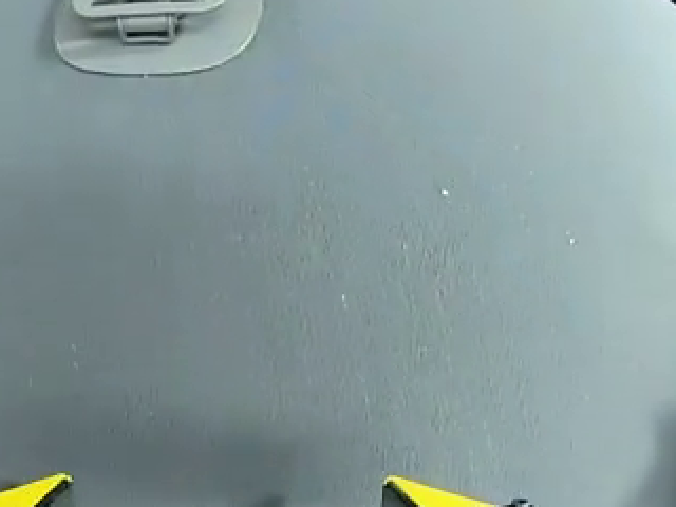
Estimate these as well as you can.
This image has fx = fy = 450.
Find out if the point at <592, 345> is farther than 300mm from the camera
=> No.
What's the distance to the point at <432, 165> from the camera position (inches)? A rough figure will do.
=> That's 6in.
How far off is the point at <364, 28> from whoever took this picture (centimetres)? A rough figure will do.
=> The depth is 17cm.
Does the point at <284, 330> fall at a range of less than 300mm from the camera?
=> Yes.
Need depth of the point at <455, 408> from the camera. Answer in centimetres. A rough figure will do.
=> That's 14cm.
